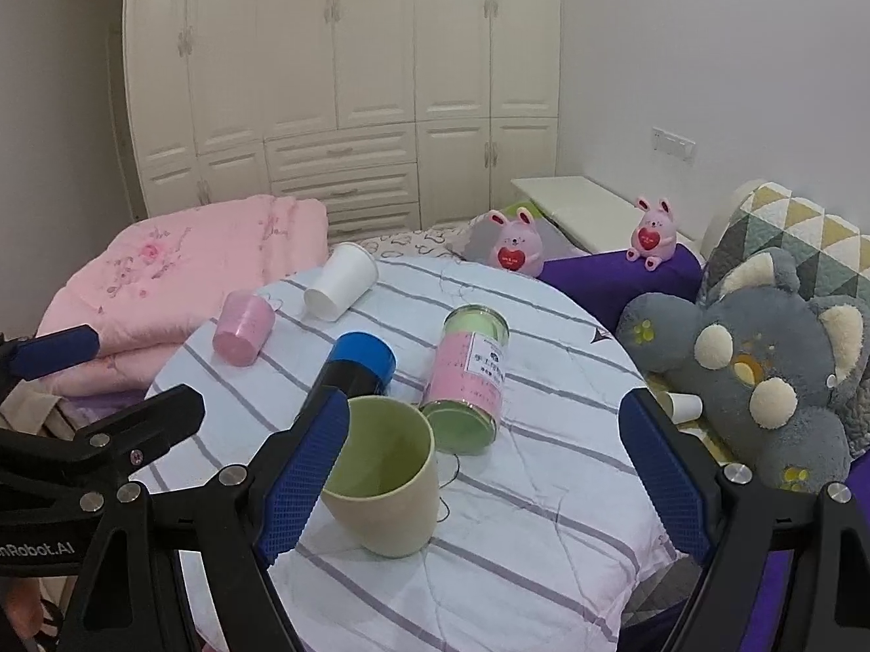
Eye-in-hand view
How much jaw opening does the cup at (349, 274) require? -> 5.8 centimeters.
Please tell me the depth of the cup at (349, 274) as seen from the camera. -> 47.5 centimeters.
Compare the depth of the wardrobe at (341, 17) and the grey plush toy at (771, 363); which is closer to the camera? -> The grey plush toy.
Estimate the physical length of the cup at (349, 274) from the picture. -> 10.3 centimeters.
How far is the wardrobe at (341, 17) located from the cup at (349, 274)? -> 172.6 centimeters.
